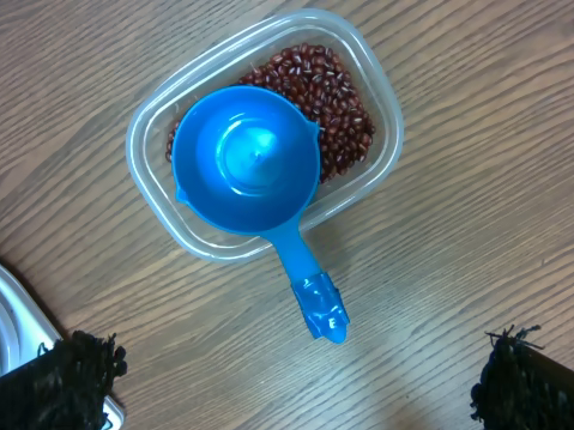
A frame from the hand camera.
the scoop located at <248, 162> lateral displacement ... 0.038 m to the left
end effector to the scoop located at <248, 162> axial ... 0.188 m
